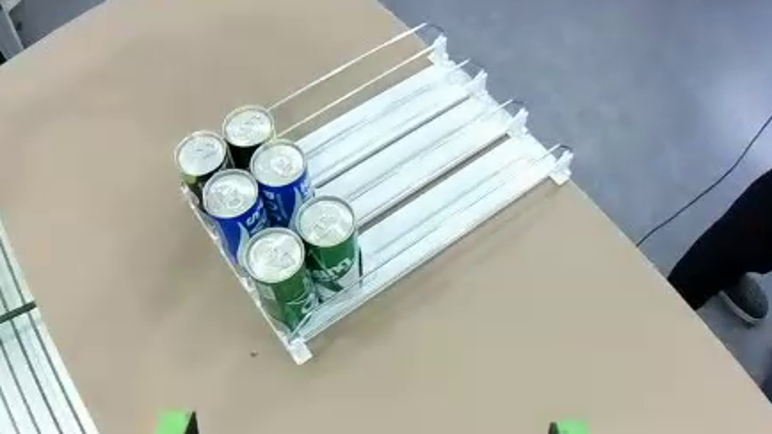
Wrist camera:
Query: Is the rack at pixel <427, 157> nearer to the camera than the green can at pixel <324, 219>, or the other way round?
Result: The nearer one is the green can.
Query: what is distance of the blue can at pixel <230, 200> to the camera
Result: 56.3 cm, roughly.
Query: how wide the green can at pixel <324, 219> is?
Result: 4.5 cm wide.
